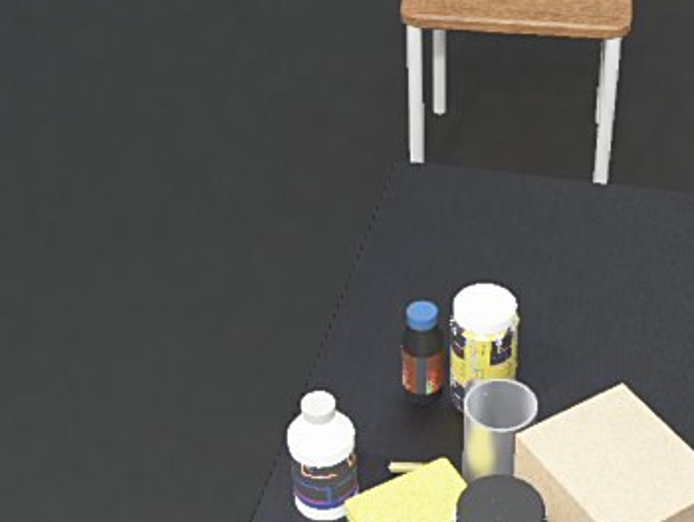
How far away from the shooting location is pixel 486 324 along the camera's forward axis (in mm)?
1214

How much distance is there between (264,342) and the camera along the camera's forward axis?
239.7 centimetres

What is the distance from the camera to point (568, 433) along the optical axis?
3.737 ft

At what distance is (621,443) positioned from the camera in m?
1.13

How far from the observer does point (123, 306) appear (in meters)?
2.50

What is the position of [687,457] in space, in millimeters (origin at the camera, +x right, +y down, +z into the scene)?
(302, 175, 1108)

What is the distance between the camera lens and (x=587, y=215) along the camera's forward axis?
1.55 meters

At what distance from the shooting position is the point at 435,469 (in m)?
1.21

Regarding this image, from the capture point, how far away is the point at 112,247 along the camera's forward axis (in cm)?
264.7

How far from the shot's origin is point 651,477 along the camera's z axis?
1.09 meters
